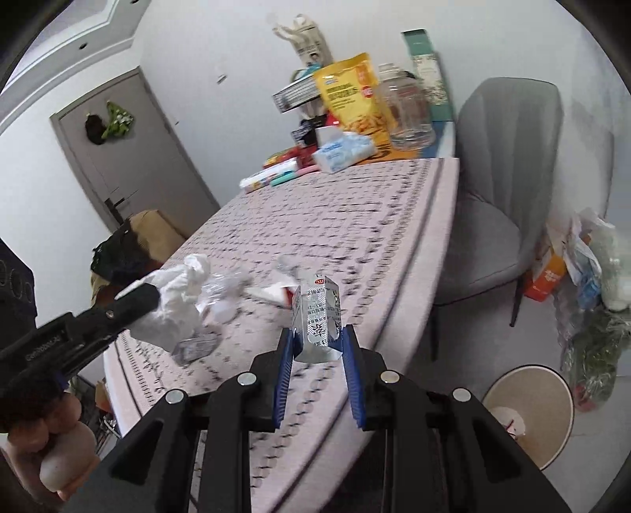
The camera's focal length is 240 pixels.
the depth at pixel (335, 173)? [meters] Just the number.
0.550
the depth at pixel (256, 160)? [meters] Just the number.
1.387
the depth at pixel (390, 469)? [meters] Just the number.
0.044
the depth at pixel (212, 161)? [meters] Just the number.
1.596
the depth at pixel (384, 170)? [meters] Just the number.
0.462
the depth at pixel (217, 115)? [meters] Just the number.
1.228
